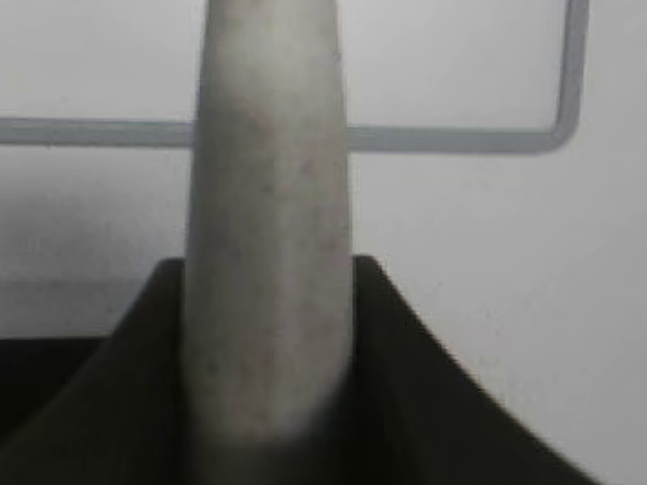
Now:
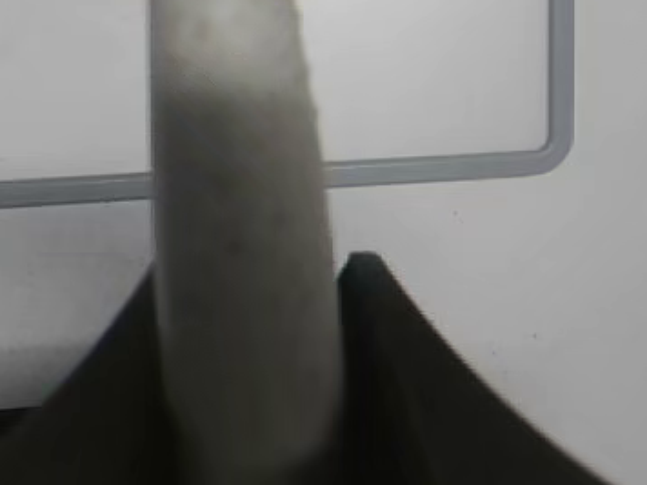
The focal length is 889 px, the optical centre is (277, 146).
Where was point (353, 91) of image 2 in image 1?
[391, 60]
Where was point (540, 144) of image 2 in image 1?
[548, 125]
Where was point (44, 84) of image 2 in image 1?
[108, 32]
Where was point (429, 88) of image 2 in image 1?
[460, 62]
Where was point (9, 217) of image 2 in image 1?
[63, 155]
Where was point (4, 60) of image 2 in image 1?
[73, 6]
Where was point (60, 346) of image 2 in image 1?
[100, 280]
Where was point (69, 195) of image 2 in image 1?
[123, 138]
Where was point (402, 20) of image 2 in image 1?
out of view
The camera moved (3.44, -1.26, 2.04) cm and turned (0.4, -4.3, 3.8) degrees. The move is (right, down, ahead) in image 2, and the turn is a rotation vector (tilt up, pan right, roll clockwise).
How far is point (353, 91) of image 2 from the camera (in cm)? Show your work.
In image 1: (391, 60)
Lens distortion: small
With the camera's turn undone = (391, 60) rotated by (-0.4, 4.3, -3.8) degrees = (454, 56)
Parallax in x = 454 − 353 = 101 px
Pixels from centre = 454 − 277 = 177 px
Depth = (focal length × move right − pixels from centre × move ahead) / parallax = (889 × 3.44 − 177 × 2.04) / 101 = (3058.16 − 361.08) / 101 = 2697.08 / 101 = 26.7 cm
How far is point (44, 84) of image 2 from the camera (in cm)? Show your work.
In image 1: (108, 32)
Lens distortion: small
With the camera's turn undone = (108, 32) rotated by (-0.4, 4.3, -3.8) degrees = (169, 49)
Parallax in x = 169 − 44 = 125 px
Pixels from centre = 169 − 277 = -108 px
Depth = (focal length × move right − pixels from centre × move ahead) / parallax = (889 × 3.44 − (-108) × 2.04) / 125 = (3058.16 − (-220.32)) / 125 = 3278.48 / 125 = 26.2 cm
